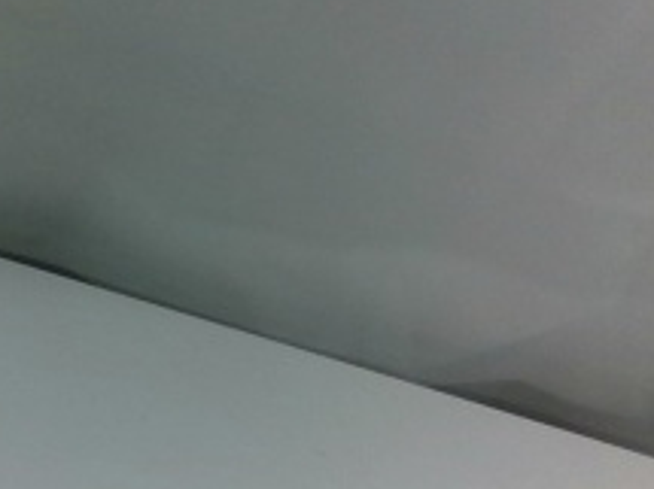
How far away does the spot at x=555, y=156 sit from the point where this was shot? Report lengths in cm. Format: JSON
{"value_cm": 62}
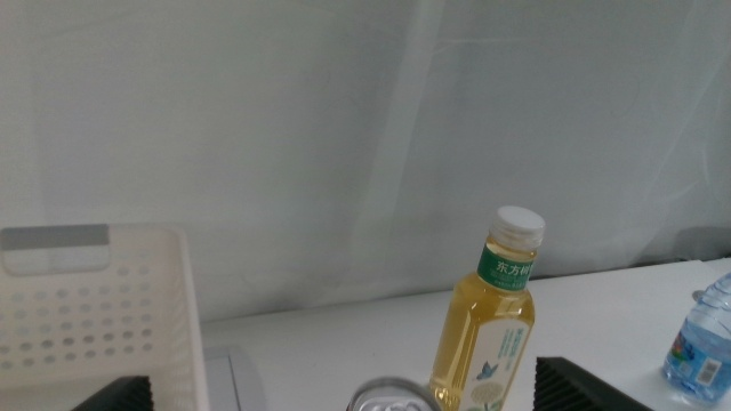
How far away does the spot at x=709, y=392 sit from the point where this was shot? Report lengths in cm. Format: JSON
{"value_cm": 50}
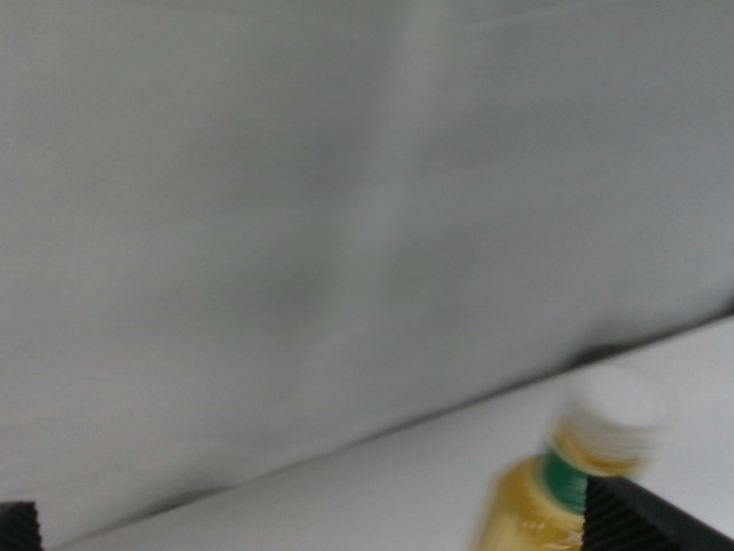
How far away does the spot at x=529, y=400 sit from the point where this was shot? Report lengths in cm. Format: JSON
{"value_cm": 49}
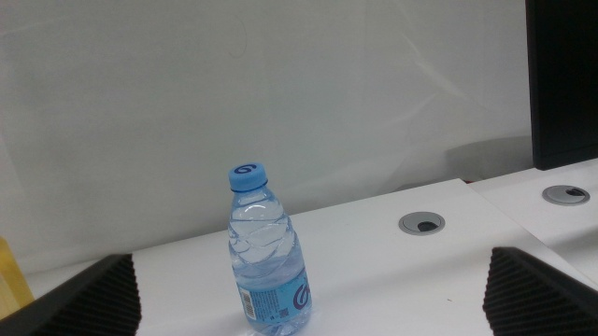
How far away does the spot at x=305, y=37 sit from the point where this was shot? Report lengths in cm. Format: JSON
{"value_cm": 57}
